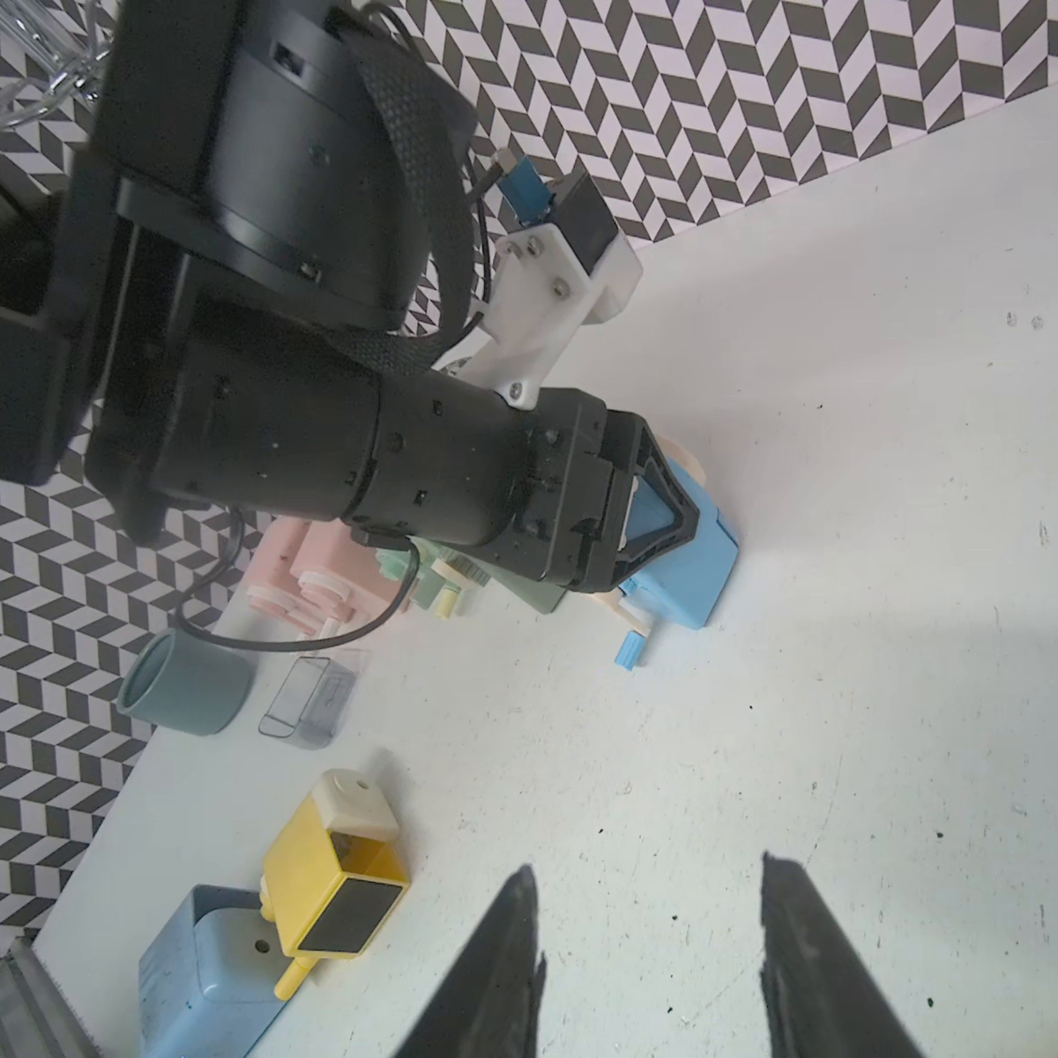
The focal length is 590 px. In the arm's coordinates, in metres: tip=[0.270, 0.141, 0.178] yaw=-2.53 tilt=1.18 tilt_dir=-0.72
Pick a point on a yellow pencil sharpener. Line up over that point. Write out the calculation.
Yellow pencil sharpener: at (334, 877)
Where the gripper would land: (843, 965)
Error right in the picture ≈ -0.229 m
Error up in the picture ≈ 0.036 m
Picture right, in the arm's axes = (cos(yaw), sin(yaw)) = (cos(-2.53), sin(-2.53)) = (-0.819, -0.574)
Picture up, in the arm's axes = (-sin(yaw), cos(yaw)) = (0.574, -0.819)
Move = error right * picture right + error up * picture up = -0.229 * (-0.819, -0.574) + 0.036 * (0.574, -0.819) = (0.208, 0.102) m
Target = tip + move = (0.270, 0.141) + (0.208, 0.102) = (0.478, 0.243) m
Distance to move = sqrt(0.208^2 + 0.102^2) = 0.232 m
Already lined up (within 0.02 m)? 0.232 >= 0.02, so no
